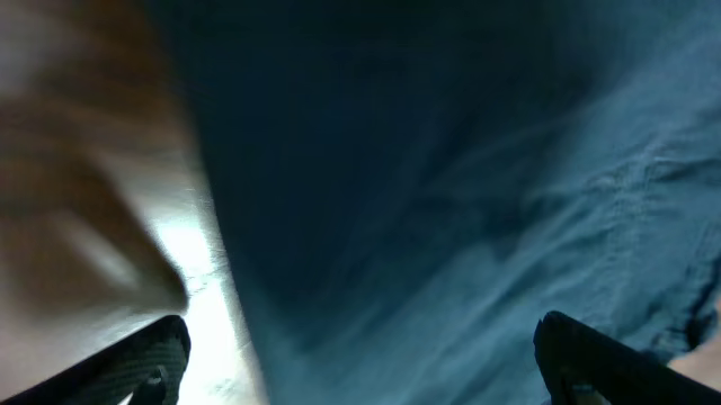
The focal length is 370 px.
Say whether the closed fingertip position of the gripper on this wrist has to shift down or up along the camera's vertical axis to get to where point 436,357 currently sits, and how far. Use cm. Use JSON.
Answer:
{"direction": "down", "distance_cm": 3.2}

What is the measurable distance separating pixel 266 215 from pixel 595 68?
11.5 cm

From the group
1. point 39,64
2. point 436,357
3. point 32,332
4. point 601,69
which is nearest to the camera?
point 39,64

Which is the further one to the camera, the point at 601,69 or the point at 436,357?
the point at 436,357

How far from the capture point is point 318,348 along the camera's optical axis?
0.13 meters

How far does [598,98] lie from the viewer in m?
0.13

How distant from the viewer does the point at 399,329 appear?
0.14 meters

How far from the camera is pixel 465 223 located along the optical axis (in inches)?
5.01

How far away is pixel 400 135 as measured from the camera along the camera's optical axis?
103 millimetres

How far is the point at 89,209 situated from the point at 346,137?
6.2 cm

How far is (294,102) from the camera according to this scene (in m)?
0.09

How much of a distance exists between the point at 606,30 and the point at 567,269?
99mm

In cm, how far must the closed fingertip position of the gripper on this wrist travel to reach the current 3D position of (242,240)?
3.9

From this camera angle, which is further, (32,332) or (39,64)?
(32,332)

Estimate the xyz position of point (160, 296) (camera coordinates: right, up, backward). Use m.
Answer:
(-0.053, -0.025, -0.096)

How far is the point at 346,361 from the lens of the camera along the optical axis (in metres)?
0.13

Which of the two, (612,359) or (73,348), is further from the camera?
(73,348)

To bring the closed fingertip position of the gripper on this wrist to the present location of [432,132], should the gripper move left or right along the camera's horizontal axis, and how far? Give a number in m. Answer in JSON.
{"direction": "right", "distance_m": 0.021}

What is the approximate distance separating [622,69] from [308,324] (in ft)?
0.45

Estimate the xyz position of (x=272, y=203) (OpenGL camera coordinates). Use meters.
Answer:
(-0.024, 0.000, -0.097)

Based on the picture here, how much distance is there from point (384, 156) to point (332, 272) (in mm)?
40

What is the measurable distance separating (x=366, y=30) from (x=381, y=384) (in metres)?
0.13

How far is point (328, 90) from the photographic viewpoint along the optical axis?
0.09 metres

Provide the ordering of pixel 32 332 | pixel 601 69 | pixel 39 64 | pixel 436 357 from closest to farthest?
pixel 39 64 < pixel 32 332 < pixel 601 69 < pixel 436 357

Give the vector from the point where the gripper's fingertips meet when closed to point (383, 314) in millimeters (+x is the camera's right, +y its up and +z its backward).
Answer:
(8, -6, -36)

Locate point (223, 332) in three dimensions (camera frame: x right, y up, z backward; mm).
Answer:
(-41, -38, -108)

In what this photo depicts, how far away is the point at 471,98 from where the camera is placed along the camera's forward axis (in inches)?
4.19
